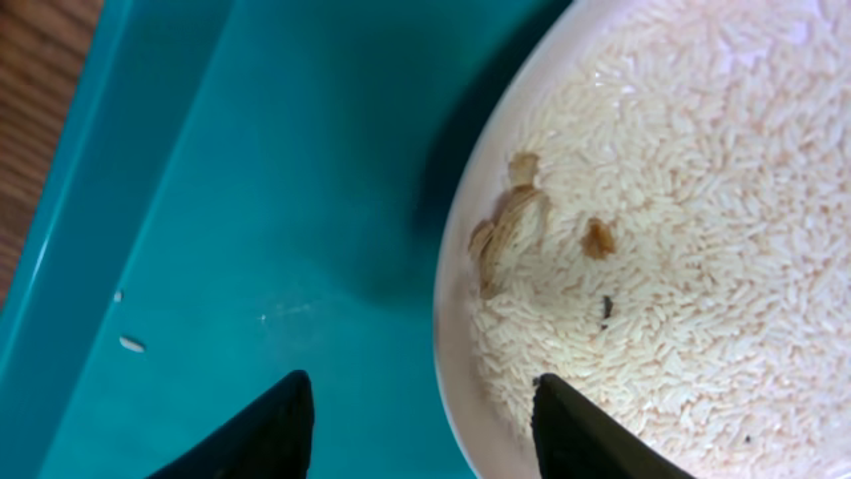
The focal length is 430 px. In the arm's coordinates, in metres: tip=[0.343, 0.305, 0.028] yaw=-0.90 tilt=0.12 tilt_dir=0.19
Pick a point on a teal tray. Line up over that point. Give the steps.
Teal tray: pixel (275, 119)
Where the gripper would land: (415, 318)
Error right in the image ≈ -0.035 m
Error up in the image ≈ 0.056 m
Image right, in the arm's axes = (cos(yaw), sin(yaw)) = (cos(-0.90), sin(-0.90)) = (0.622, -0.783)
Image up, in the arm's axes = (-sin(yaw), cos(yaw)) = (0.783, 0.622)
Move = error right * image right + error up * image up = -0.035 * (0.622, -0.783) + 0.056 * (0.783, 0.622) = (0.022, 0.062) m
Target = tip + move = (0.343, 0.305) + (0.022, 0.062) = (0.365, 0.367) m
Length of the move = sqrt(0.022^2 + 0.062^2) = 0.066 m
Lined up before the move (within 0.02 m)? 0.066 >= 0.02, so no
